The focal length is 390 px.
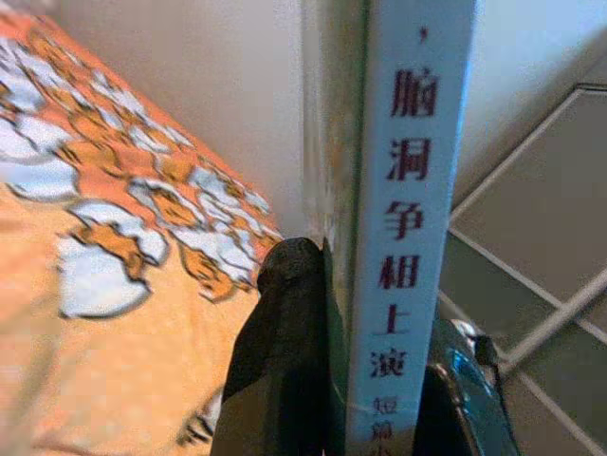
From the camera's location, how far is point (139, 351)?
1.266 ft

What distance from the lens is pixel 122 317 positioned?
1.327 feet

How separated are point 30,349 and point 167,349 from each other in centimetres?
13.7

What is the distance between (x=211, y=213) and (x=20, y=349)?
0.588 m

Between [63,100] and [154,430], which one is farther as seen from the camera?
[63,100]

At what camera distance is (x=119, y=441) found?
303 mm

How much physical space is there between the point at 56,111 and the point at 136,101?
511 mm

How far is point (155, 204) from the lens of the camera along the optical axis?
68.7cm

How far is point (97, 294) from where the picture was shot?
0.403m

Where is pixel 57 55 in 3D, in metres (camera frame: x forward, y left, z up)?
(0.961, 0.619, 0.432)

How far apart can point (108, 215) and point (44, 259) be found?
0.170 metres

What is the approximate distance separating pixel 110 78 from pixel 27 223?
0.938m

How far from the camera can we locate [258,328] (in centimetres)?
6.9

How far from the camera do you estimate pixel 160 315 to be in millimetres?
448

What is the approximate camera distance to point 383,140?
0.165ft

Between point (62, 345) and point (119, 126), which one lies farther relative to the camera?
point (119, 126)

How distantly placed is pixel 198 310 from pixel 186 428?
0.576 ft

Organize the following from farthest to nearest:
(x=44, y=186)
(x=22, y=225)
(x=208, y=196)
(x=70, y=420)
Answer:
(x=208, y=196) > (x=44, y=186) > (x=22, y=225) > (x=70, y=420)

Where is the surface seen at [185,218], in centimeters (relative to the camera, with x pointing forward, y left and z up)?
(73.9, 23.0, 2.2)

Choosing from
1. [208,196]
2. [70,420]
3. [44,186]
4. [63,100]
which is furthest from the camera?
[208,196]

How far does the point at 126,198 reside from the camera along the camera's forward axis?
62.5 cm

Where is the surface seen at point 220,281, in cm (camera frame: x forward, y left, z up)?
(62.1, 13.7, -8.3)

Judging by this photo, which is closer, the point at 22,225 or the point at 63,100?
the point at 22,225
